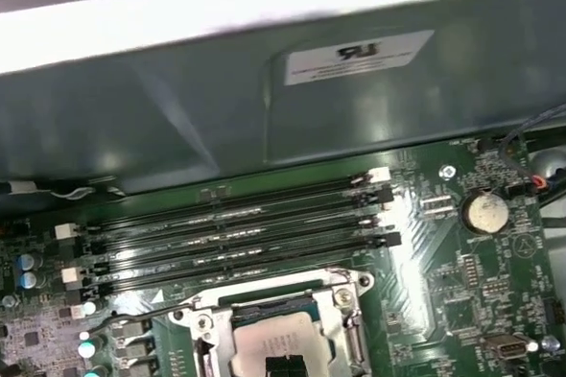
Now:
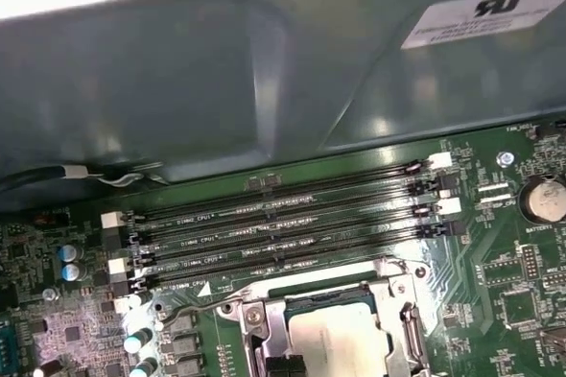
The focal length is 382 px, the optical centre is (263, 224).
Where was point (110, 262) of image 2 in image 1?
[63, 271]
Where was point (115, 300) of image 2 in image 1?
[72, 307]
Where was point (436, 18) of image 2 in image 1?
[304, 62]
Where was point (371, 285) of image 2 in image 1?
[316, 293]
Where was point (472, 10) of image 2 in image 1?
[335, 55]
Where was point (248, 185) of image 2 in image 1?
[200, 197]
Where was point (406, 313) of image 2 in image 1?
[348, 320]
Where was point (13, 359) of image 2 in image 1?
out of view
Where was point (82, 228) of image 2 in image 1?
[42, 238]
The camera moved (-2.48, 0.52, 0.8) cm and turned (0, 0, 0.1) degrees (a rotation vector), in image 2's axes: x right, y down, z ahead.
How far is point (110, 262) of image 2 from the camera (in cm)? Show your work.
Match in image 1: (63, 271)
Lens distortion: small
With the camera's turn undone = (63, 271) rotated by (0, 0, -0.1) degrees = (63, 271)
Shift in x = 63 - 110 = -47 px
Pixels from centre = 63 - 263 = -200 px
Depth = (focal length × move right - pixels from centre × move ahead) / shift = (382 × (-2.48) - (-200) × 0.8) / (-47) = (-947.36 - (-160)) / (-47) = -787.36 / (-47) = 16.8 cm
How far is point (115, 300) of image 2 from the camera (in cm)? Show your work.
Match in image 1: (72, 307)
Lens distortion: small
With the camera's turn undone = (72, 307) rotated by (0, 0, -0.1) degrees = (72, 307)
Shift in x = 72 - 115 = -43 px
Pixels from centre = 72 - 263 = -191 px
Depth = (focal length × move right - pixels from centre × move ahead) / shift = (382 × (-2.48) - (-191) × 0.8) / (-43) = (-947.36 - (-152.8)) / (-43) = -794.56 / (-43) = 18.5 cm
